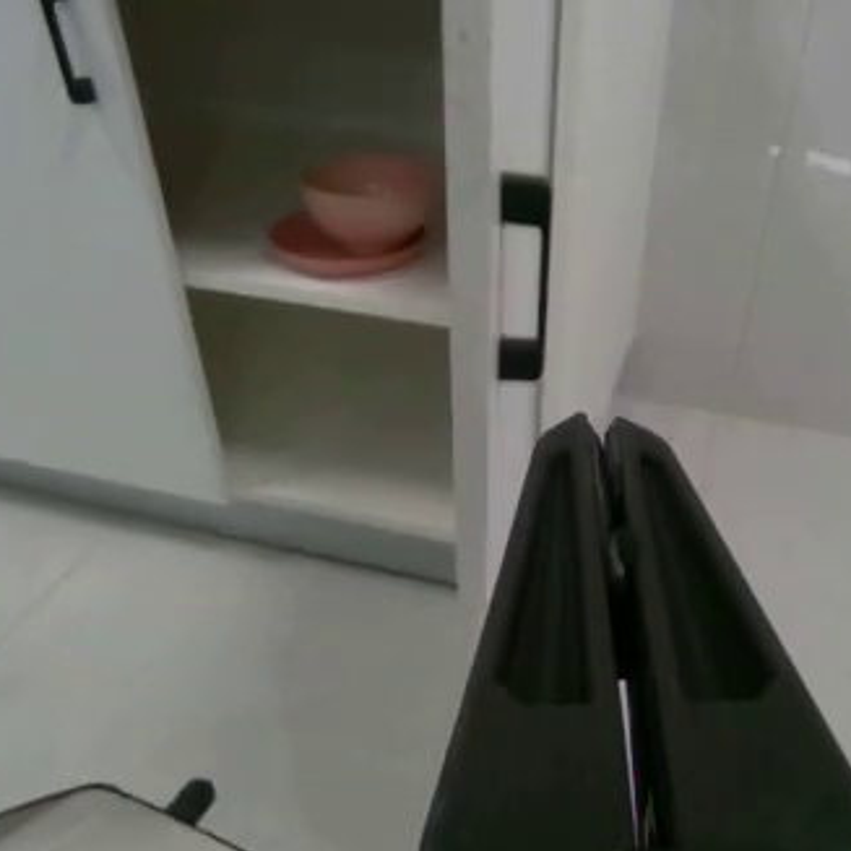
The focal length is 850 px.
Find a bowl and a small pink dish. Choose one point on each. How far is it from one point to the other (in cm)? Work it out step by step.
Bowl: at (355, 209), depth ≈ 85.4 cm
Small pink dish: at (308, 251), depth ≈ 87.8 cm
Offset in the image plane ≈ 6.5 cm
Depth offset = 87.8 - 85.4 = 2.4 cm
Straight-line distance = √(offset in the image plane² + depth offset²) = √(6.5² + 2.4²) = 6.9 cm
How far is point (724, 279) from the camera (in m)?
1.369
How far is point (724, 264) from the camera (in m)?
1.350
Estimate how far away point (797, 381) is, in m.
1.454
